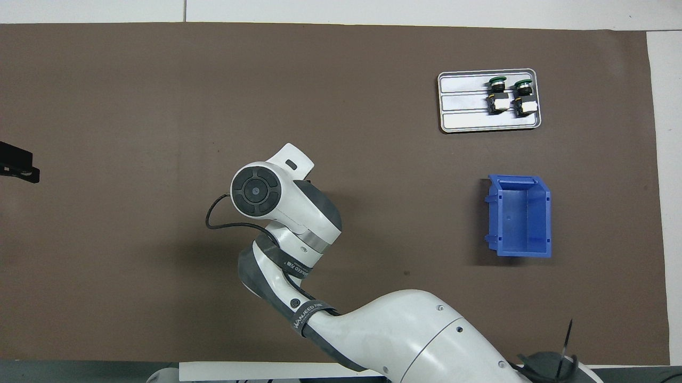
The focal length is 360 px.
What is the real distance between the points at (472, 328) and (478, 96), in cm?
63.0
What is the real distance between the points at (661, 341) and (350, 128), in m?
0.85
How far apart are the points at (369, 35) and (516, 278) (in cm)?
66.8
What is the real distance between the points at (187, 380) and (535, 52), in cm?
111.5
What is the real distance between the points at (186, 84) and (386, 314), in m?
0.74
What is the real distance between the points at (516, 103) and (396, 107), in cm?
28.1
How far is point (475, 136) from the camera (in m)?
0.87
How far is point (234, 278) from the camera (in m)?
0.84
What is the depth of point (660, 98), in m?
0.88
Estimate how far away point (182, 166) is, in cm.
84.8
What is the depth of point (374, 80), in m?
0.88
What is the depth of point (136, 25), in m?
0.89
